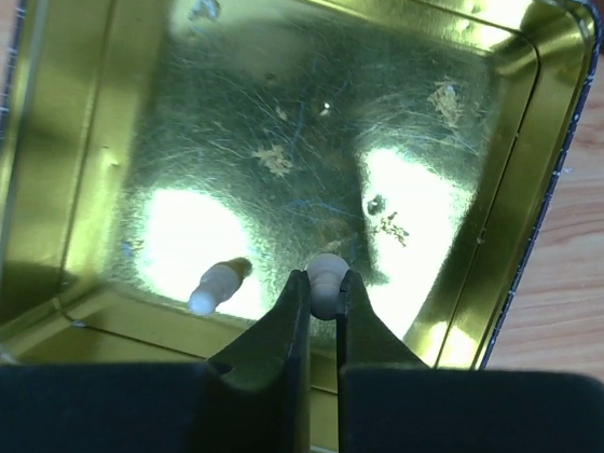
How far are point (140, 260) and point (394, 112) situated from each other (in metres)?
0.125

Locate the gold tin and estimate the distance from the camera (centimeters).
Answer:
[47, 128], 17.1 centimeters

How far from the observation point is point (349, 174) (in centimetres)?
19.1

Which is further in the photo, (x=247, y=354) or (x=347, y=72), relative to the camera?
(x=347, y=72)

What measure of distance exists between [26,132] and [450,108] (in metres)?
0.152

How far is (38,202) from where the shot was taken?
17.7cm

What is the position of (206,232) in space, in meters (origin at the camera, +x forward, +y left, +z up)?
(0.203, 0.040, -0.002)

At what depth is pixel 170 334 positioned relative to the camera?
0.214m

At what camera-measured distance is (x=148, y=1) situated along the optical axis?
18.6 cm

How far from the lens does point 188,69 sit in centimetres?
19.1

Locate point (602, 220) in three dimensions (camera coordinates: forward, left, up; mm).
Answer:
(186, -129, 3)

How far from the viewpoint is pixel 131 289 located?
213 mm

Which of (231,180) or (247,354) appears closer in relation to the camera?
(247,354)

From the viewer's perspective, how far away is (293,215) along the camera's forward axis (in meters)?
0.197

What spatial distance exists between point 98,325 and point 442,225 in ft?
0.512

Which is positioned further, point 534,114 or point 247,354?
point 534,114

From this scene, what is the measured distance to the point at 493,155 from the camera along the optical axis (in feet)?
0.598

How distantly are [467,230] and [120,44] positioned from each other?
15.9 centimetres
